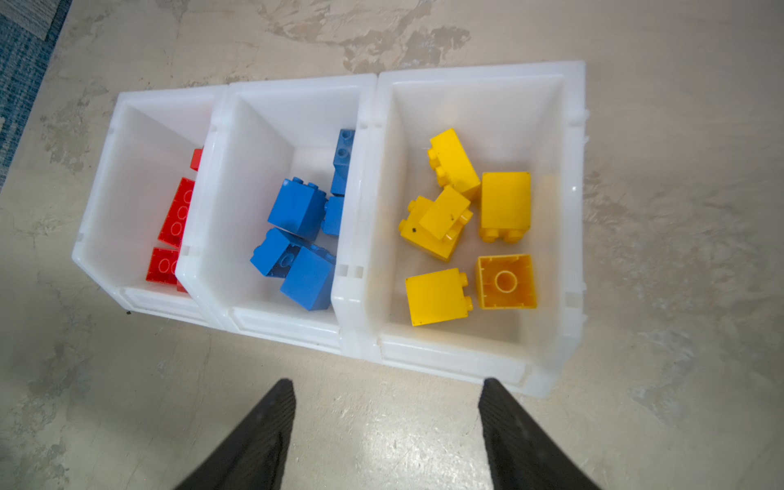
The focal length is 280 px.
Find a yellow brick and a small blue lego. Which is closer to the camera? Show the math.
Yellow brick: at (437, 300), depth ~ 19.1 cm
Small blue lego: at (298, 210), depth ~ 22.9 cm
Compare the depths: 19.1 < 22.9
Closer to the camera: yellow brick
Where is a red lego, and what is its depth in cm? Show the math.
Pixel: (172, 228)
Opposite edges: (168, 244), (193, 181)
Span in pixels = sqrt((193 - 168)**2 + (244 - 181)**2) = 68 px
Physical span ~ 6.4 cm
Depth = focal length * physical span / span in pixels = 280 * 6.4 / 68 = 26.4 cm
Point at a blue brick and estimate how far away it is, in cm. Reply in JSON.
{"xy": [306, 286], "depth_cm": 21.7}
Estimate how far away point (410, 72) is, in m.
0.176
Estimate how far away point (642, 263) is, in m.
0.195
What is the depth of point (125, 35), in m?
0.396
